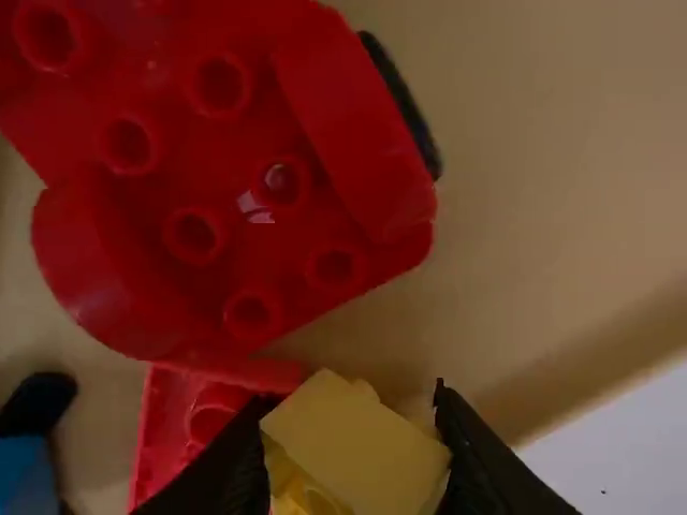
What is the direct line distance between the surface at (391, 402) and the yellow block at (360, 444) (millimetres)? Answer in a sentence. The segment joining the surface at (391, 402) and the yellow block at (360, 444) has a length of 33 millimetres.
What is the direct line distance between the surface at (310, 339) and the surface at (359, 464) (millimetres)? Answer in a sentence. The segment joining the surface at (310, 339) and the surface at (359, 464) has a length of 34 millimetres.
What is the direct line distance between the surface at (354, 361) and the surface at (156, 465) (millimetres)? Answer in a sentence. The segment joining the surface at (354, 361) and the surface at (156, 465) has a length of 52 millimetres.
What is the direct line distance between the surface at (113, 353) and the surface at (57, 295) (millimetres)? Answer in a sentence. The segment joining the surface at (113, 353) and the surface at (57, 295) has a length of 44 millimetres.
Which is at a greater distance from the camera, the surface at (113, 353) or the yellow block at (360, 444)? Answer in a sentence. For the surface at (113, 353) versus the yellow block at (360, 444), the deeper object is the surface at (113, 353).
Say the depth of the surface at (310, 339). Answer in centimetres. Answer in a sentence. The distance from the camera to the surface at (310, 339) is 9.8 centimetres.
